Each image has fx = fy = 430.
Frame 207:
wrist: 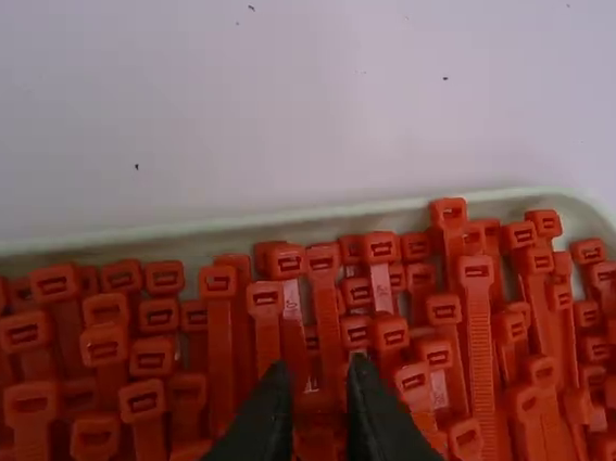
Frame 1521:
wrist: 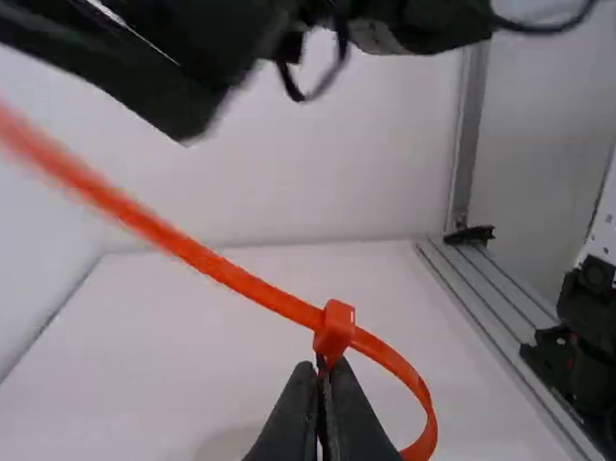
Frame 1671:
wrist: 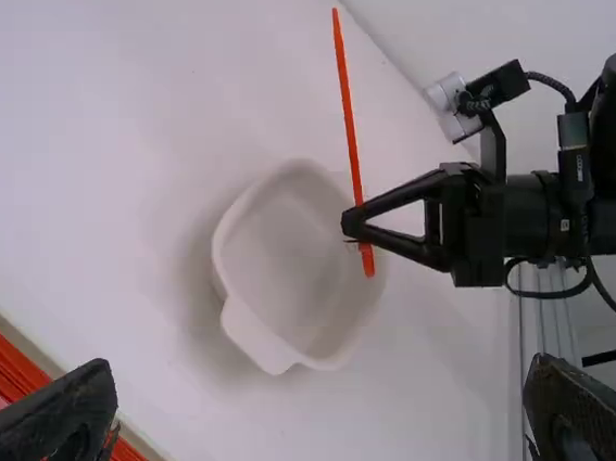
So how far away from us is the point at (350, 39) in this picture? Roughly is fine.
0.76 meters

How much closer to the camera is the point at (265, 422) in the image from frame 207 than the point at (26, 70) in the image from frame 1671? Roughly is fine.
0.24 meters

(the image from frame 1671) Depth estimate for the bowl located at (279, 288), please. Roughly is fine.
0.36 meters

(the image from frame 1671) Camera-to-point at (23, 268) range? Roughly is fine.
0.25 meters

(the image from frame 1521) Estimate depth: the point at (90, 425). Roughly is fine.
0.49 meters

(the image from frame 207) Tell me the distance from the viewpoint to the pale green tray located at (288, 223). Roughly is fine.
0.11 meters

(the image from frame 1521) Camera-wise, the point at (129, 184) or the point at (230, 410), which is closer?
the point at (230, 410)

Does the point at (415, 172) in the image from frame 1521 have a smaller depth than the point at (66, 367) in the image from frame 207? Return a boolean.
false

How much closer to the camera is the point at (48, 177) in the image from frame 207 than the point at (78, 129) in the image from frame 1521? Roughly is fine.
0.72 meters

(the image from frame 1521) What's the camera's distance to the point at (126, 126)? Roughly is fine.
0.84 meters

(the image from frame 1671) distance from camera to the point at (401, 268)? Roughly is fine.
0.50 meters

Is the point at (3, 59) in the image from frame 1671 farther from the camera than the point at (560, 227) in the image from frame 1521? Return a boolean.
false

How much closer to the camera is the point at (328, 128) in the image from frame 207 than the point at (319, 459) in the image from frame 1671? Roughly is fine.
0.17 meters

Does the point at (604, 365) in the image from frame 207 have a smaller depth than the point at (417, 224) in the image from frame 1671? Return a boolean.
true

